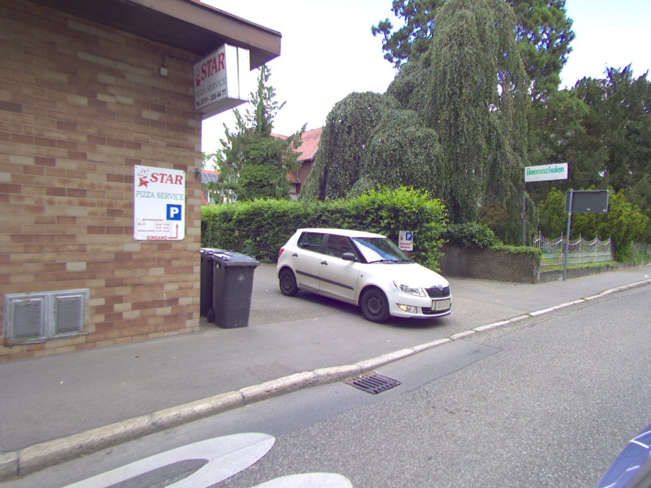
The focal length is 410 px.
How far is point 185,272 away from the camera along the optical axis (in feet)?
18.0

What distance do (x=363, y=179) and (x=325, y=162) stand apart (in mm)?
2045

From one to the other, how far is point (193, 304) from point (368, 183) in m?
7.13

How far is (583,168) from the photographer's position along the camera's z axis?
1090 inches

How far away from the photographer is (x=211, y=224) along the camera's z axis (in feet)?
63.4

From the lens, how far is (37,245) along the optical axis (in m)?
4.36

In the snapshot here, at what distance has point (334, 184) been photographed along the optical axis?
13776mm

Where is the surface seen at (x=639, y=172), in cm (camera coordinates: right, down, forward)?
(1945, -425, 2560)

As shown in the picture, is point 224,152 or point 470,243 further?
point 224,152

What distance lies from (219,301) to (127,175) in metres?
2.17

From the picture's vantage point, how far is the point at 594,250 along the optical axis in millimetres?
18197

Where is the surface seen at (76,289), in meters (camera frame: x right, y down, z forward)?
(-2.85, 0.50, 4.61)

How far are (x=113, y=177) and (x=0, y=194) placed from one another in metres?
1.10

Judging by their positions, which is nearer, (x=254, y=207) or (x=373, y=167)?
(x=373, y=167)

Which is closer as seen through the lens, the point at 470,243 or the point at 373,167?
the point at 373,167

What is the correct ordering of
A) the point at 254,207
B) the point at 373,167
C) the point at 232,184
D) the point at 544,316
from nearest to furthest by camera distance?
the point at 544,316 < the point at 373,167 < the point at 254,207 < the point at 232,184

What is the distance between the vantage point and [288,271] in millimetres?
8828

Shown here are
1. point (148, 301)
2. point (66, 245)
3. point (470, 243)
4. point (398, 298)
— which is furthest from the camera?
point (470, 243)

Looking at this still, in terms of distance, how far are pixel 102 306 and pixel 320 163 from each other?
9979mm

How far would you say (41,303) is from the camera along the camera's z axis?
4.39 metres

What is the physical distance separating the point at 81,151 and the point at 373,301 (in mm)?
4809

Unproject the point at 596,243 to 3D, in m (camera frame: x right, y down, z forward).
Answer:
(13.99, -0.03, 21.36)

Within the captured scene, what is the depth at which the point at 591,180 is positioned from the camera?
26332 millimetres
